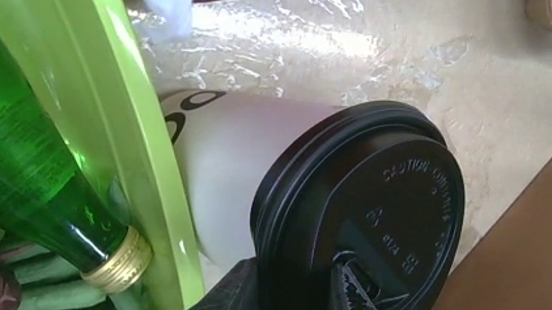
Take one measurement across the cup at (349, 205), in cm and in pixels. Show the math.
True size ≈ 9.1 cm
Endpoints: (201, 247), (461, 175)
Size in pixels = √((461 - 201)² + (247 - 175)²) = 270 px
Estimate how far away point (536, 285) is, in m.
0.297
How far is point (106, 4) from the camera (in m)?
0.152
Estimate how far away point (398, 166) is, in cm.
14.8
